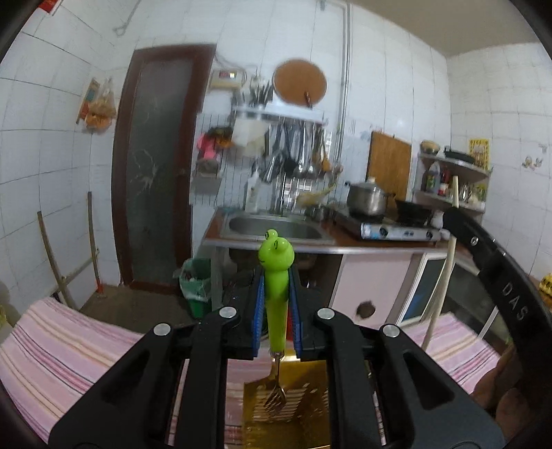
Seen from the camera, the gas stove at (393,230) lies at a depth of 102.1 cm.
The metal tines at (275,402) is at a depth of 15.0 cm.
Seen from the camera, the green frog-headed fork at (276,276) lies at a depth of 10.9 cm.
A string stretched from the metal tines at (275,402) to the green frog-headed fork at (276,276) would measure 15.3 cm.
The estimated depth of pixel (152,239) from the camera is 134.6 cm.
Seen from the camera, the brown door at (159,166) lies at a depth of 122.6 cm.
